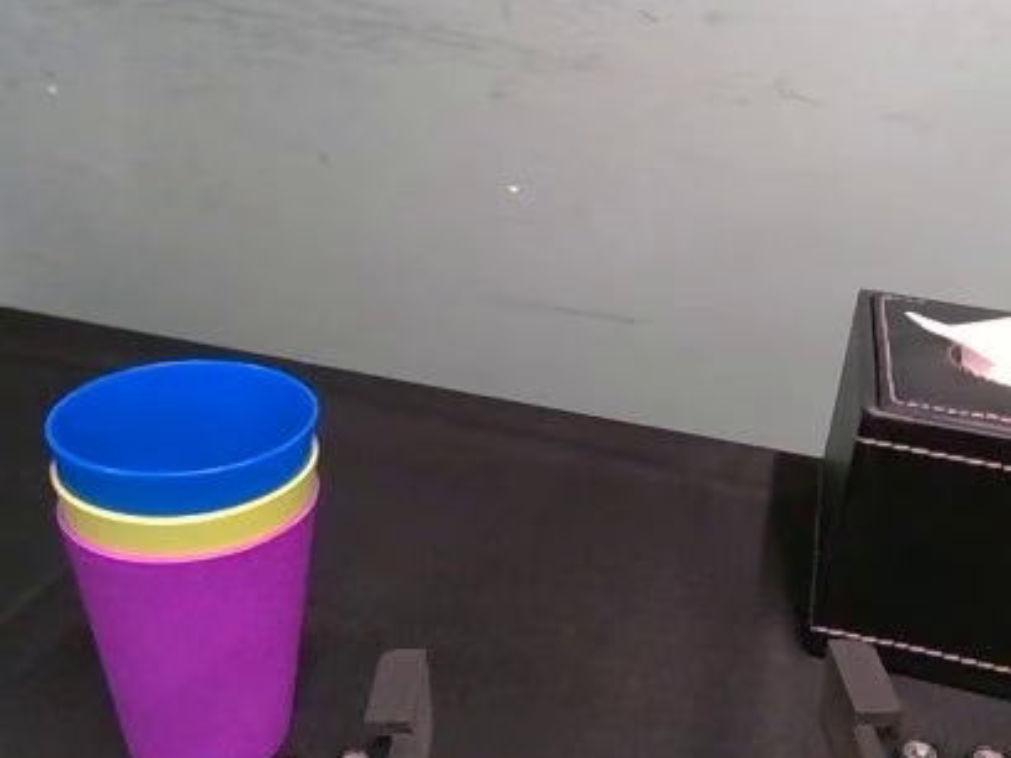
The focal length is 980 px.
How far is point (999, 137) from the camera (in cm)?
63.2
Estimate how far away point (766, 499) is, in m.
0.431
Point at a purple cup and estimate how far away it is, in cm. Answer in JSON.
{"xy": [196, 657], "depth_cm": 23.8}
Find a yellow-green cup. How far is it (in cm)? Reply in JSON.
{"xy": [182, 526], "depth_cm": 22.0}
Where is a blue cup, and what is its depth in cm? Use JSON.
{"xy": [182, 432], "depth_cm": 27.0}
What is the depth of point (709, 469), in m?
0.449
